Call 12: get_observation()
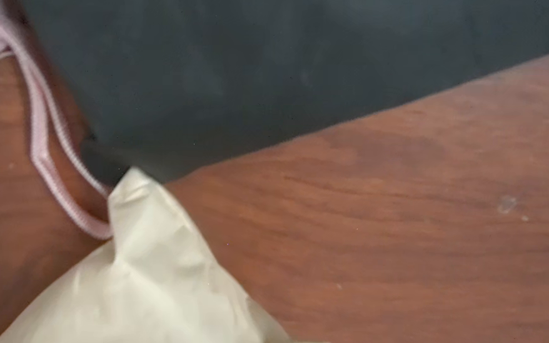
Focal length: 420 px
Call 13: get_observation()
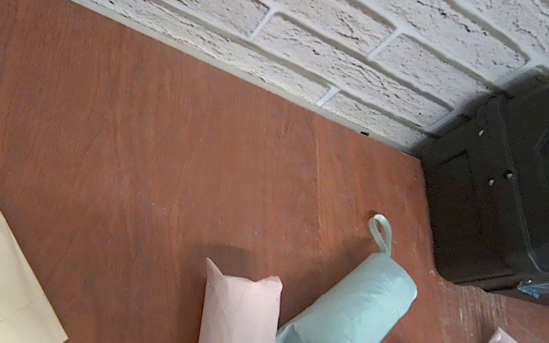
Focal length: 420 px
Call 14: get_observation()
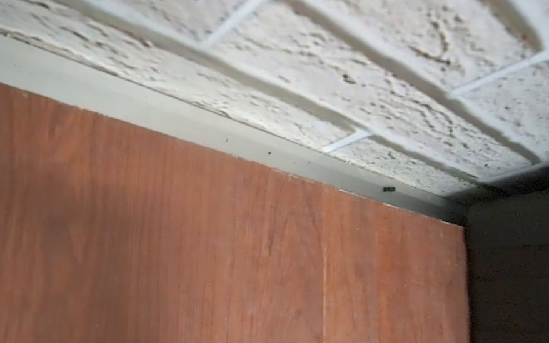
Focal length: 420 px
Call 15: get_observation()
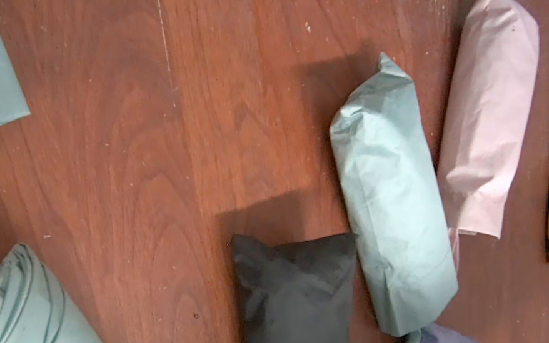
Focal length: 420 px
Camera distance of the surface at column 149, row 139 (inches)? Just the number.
8.2
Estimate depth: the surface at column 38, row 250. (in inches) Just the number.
6.6
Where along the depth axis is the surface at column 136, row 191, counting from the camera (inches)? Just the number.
7.9
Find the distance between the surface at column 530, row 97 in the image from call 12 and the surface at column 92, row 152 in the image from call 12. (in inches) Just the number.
5.2
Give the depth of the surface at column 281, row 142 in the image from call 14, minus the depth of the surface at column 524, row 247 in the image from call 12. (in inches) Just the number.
4.1
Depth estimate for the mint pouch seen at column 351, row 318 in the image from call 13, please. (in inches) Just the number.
15.5
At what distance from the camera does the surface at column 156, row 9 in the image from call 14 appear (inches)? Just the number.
6.4
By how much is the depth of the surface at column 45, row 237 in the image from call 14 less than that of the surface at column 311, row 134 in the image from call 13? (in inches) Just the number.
15.1
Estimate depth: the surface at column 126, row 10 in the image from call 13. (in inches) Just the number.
17.5
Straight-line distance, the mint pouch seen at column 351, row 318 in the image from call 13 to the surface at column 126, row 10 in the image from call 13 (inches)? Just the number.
14.4
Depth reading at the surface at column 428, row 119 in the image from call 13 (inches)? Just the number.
24.9
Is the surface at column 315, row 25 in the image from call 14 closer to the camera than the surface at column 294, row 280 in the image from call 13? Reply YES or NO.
YES.
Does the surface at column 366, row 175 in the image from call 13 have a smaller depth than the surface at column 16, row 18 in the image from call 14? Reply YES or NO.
NO.
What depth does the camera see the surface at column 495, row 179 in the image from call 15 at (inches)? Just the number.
14.2
